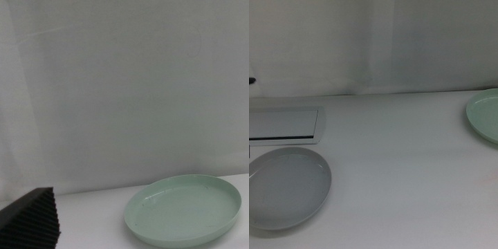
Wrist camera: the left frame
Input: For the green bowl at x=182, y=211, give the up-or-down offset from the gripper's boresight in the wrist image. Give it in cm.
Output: down by 23.2
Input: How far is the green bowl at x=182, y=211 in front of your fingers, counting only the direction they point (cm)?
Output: 32.8
